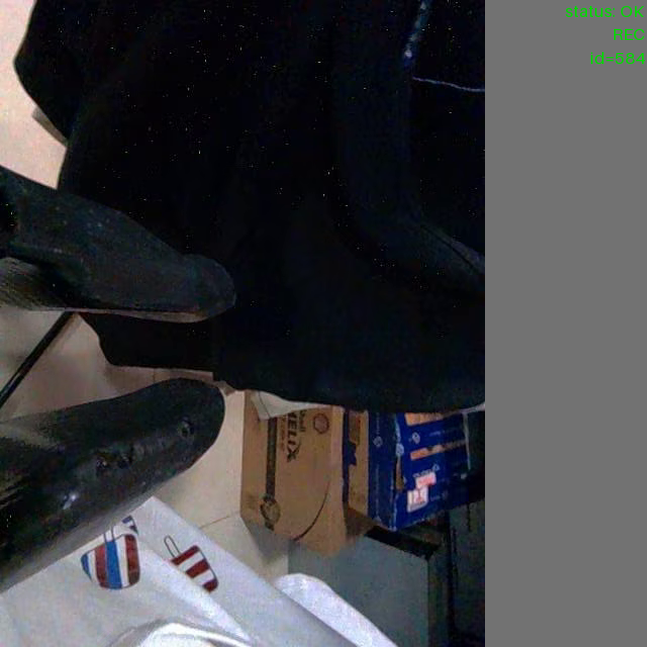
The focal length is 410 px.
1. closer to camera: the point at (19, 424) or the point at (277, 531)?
the point at (19, 424)
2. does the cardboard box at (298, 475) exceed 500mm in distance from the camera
yes
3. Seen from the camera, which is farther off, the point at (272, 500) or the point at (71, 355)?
the point at (272, 500)
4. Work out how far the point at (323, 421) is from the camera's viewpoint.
about 879mm
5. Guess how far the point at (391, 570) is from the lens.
about 907mm
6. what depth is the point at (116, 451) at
about 60mm
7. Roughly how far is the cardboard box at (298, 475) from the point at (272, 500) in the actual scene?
about 96mm
